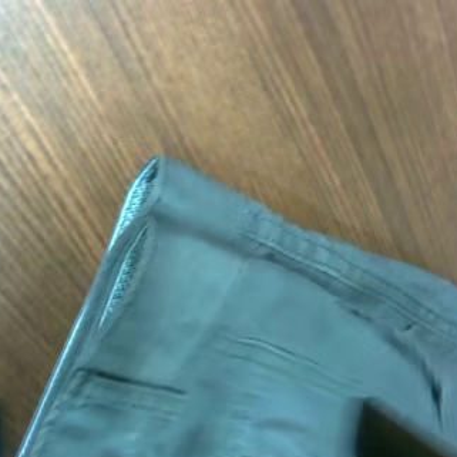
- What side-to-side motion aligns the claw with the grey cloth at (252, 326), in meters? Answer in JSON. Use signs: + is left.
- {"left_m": -0.033}
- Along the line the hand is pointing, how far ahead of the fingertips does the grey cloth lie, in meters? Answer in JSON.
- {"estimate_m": 0.106}
